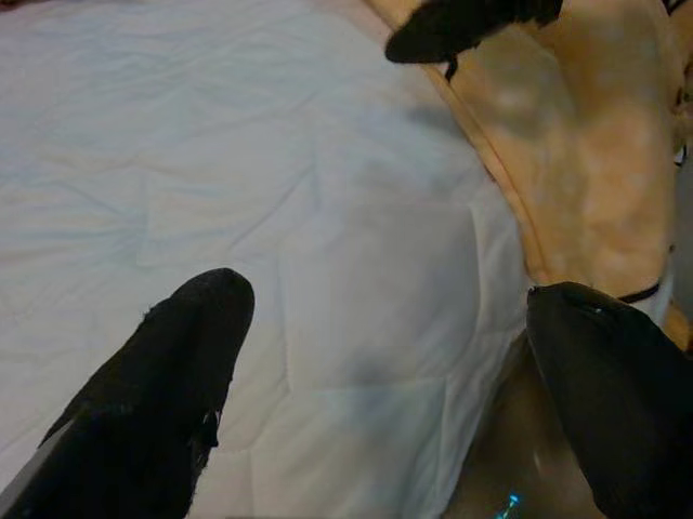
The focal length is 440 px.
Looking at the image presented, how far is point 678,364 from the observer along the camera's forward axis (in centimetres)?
6.9

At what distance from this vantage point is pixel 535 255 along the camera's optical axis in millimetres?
287

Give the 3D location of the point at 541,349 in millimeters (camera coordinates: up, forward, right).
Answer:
(-18, 91, 39)

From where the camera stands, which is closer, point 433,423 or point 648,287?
point 433,423

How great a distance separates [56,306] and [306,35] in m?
0.248

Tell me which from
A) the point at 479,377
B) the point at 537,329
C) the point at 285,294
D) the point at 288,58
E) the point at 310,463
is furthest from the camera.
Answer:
the point at 288,58

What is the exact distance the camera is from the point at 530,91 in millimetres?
274

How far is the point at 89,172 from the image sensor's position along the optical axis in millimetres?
311

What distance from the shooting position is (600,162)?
291 millimetres

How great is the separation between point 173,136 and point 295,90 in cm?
9.1

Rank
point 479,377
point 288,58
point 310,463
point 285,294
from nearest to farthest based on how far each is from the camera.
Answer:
point 310,463 < point 285,294 < point 479,377 < point 288,58

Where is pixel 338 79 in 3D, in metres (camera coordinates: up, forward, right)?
(0.121, 0.295, -0.009)

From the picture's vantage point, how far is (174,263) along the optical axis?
0.259 metres

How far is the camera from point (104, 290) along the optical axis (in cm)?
26.2

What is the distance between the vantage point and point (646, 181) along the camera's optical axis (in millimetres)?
292

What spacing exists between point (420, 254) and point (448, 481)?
14.0 centimetres

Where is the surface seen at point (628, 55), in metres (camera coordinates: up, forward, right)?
(0.126, 0.270, 0.170)

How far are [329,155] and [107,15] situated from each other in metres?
0.296

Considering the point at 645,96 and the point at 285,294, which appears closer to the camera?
the point at 285,294

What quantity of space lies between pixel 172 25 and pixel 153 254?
224 millimetres

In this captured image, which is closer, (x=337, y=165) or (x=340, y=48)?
(x=337, y=165)

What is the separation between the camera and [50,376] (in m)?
0.243

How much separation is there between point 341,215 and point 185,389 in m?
0.192
